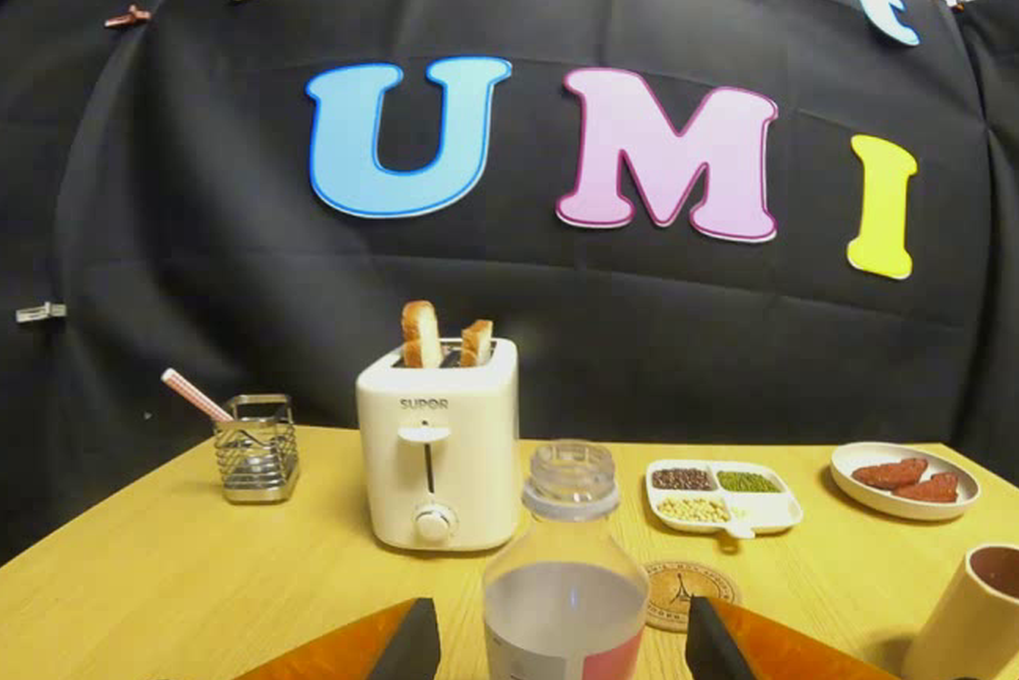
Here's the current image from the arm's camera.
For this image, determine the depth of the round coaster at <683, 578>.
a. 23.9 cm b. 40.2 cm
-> b.
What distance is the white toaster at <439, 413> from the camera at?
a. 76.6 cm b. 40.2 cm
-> b.
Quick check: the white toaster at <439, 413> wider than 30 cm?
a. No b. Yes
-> a.
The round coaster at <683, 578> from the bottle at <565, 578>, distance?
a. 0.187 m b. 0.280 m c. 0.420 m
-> b.
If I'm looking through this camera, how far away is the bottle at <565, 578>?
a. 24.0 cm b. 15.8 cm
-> b.
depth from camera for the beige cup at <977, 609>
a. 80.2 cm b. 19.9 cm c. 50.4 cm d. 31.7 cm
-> b.
